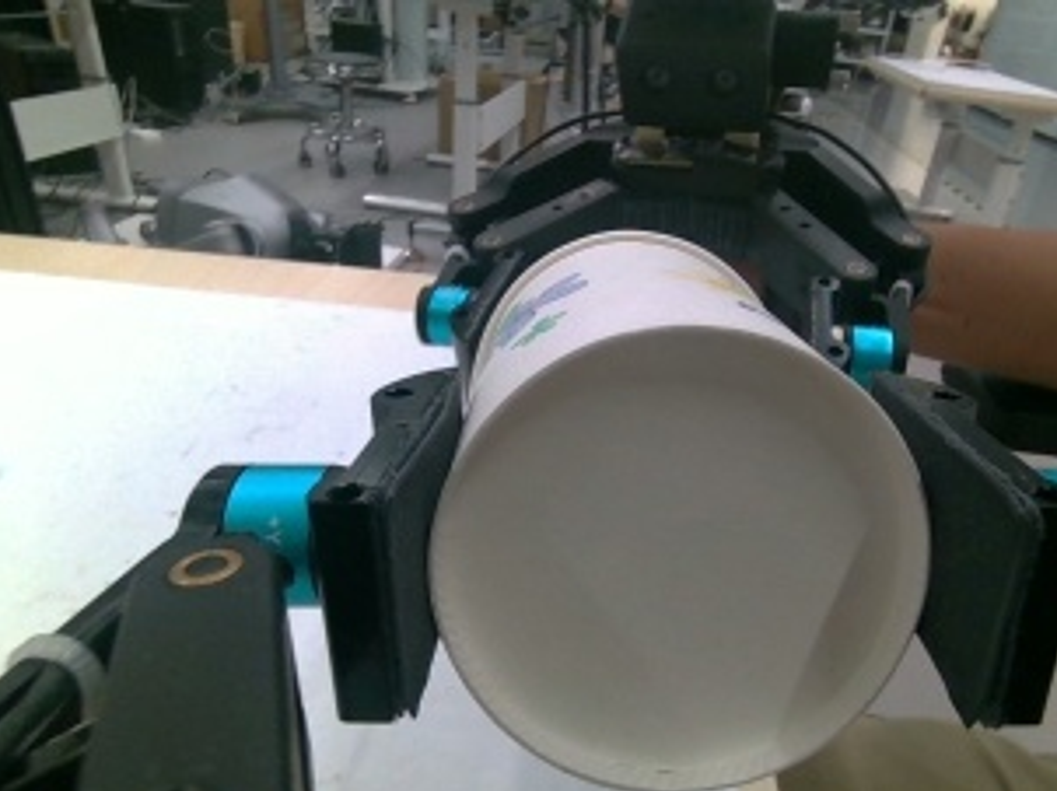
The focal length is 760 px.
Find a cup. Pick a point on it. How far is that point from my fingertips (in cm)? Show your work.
Where the fingertips would meet: pixel (659, 470), depth ~ 11.4 cm
Cup: pixel (680, 537), depth ~ 8.0 cm
Ahead = object depth - fingertip depth = 8.0 - 11.4 = -3.4 cm
Right of the fingertips ~ -0.1 cm
Down from the fingertips ~ 0.5 cm
Total distance = sqrt(ahead**2 + right**2 + down**2) = sqrt((-3.4)**2 + (-0.1)**2 + 0.5**2) = 3.4 cm
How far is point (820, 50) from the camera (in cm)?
20.2
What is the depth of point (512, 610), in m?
0.081
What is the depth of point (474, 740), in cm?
24.0
